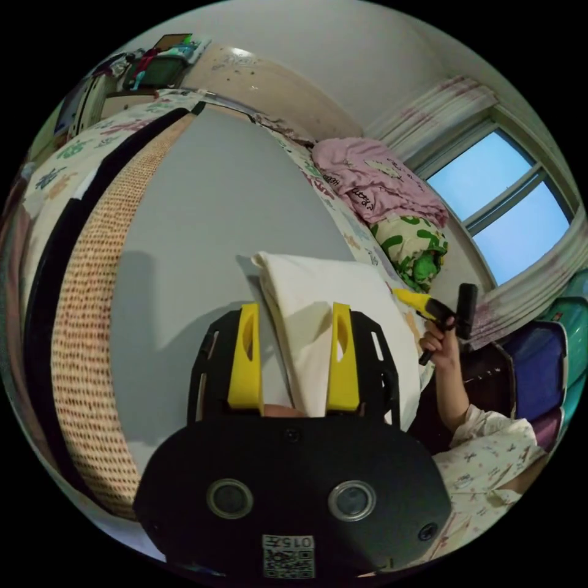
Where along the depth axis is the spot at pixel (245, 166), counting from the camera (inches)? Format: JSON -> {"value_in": 15.4}
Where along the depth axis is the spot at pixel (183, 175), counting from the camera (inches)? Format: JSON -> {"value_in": 9.3}
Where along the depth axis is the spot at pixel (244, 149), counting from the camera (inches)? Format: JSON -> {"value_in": 18.2}
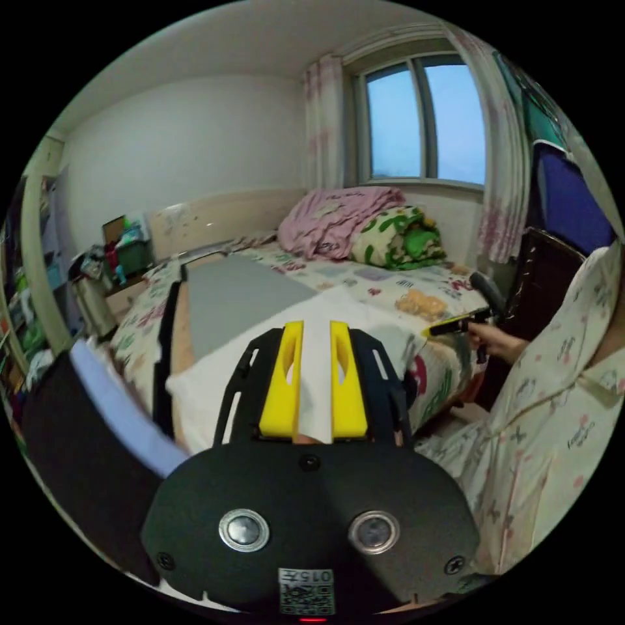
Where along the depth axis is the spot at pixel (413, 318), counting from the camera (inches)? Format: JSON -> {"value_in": 24.6}
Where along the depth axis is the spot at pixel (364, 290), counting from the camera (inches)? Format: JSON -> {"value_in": 32.7}
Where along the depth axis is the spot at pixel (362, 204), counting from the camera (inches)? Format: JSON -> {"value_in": 49.2}
